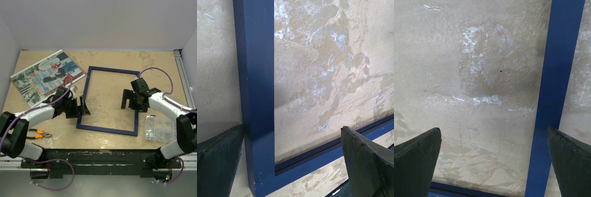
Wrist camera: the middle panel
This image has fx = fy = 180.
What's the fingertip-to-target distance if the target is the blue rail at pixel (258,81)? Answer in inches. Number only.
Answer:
1.9
